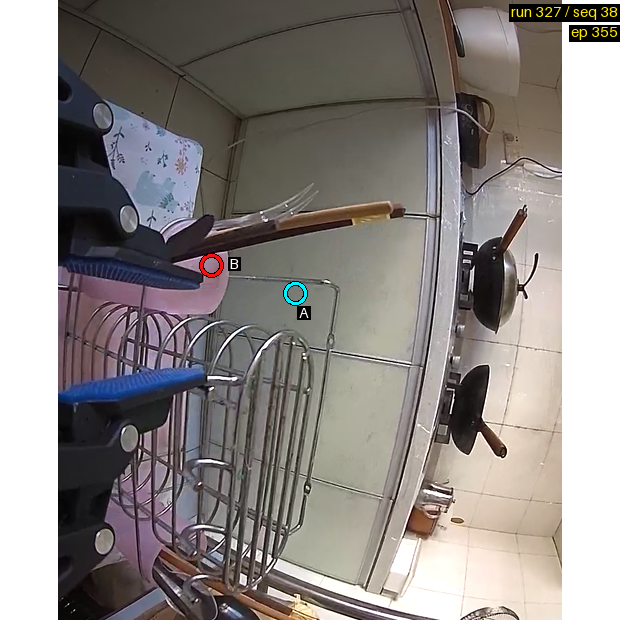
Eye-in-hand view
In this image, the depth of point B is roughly 216 mm.
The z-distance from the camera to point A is 1003 mm.
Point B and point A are 788 mm apart.
